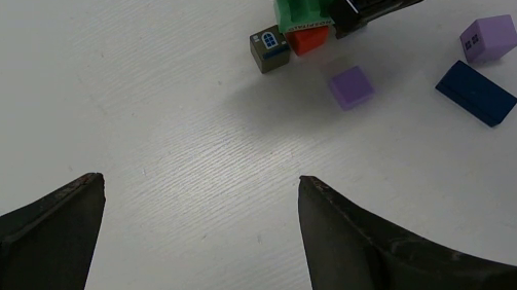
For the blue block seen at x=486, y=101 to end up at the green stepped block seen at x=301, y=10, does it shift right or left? left
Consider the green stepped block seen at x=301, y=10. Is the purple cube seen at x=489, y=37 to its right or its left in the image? right
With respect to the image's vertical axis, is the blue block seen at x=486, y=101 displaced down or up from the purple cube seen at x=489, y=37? down
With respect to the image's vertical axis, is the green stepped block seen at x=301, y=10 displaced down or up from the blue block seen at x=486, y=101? up
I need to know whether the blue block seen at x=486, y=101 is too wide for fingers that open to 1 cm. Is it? yes
